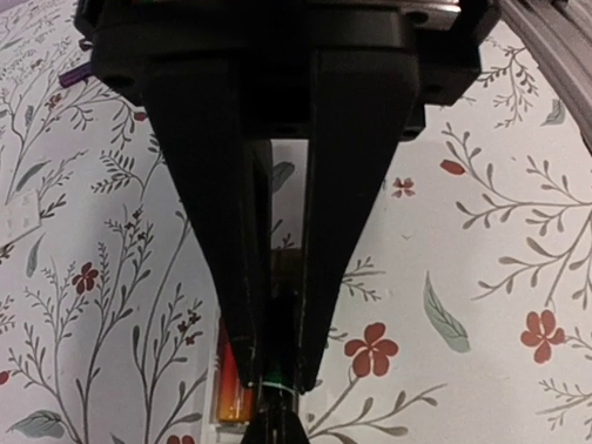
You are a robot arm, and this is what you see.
Input: Range to the point at column 19, row 24 in mm? No need to be exact.
Output: 374
Input: closest to cam between the point at column 340, row 216 and the point at column 515, row 65?
Output: point at column 340, row 216
Input: Give me the depth of the point at column 140, row 119. (Unit: mm) No need to be exact.
Output: 212
